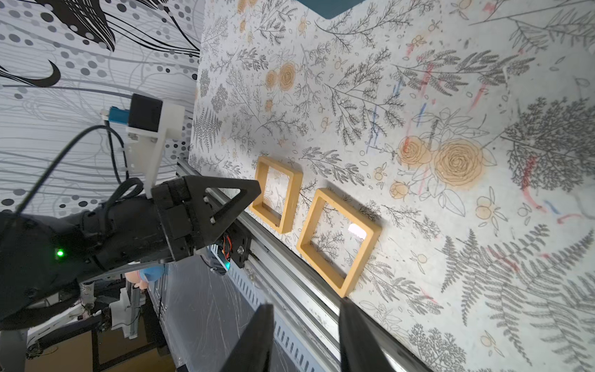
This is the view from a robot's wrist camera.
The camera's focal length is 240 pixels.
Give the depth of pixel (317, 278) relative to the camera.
About 34 centimeters.

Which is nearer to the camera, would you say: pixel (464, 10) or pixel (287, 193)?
Pixel (464, 10).

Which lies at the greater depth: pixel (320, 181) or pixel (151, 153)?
Pixel (320, 181).

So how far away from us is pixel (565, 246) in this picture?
About 16 centimeters.

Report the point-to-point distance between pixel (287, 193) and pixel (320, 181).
About 5 centimeters.

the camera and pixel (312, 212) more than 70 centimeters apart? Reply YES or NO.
NO.

